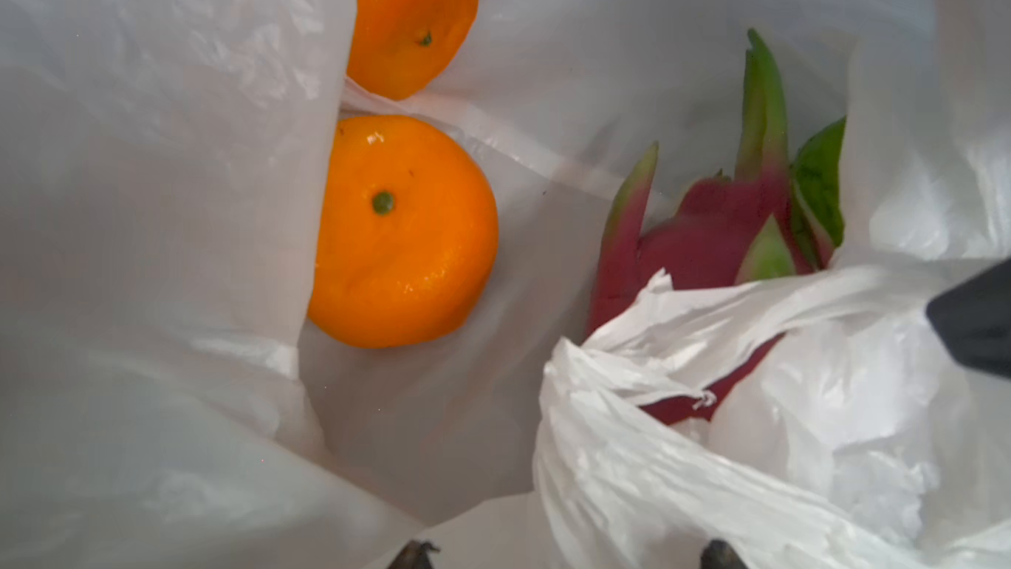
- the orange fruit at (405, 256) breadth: 5 cm
